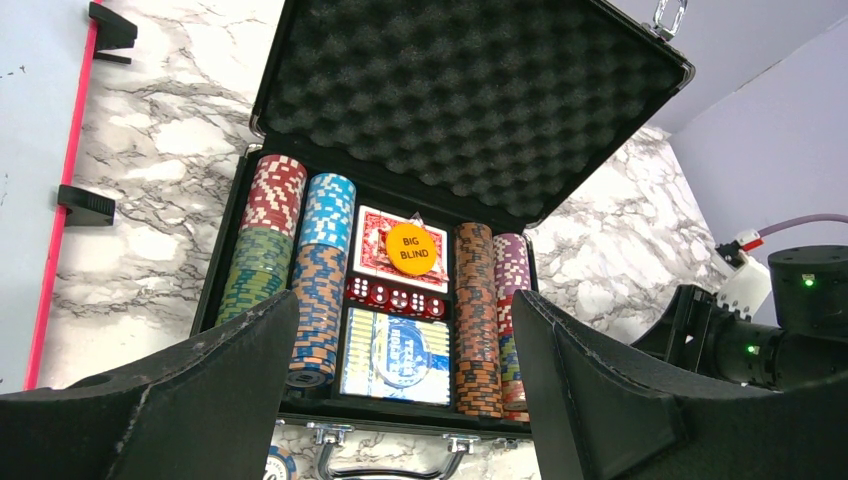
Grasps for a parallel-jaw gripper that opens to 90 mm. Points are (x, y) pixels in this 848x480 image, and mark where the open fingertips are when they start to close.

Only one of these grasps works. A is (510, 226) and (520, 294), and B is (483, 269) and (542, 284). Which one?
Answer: A

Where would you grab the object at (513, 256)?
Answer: [[514, 230], [514, 299]]

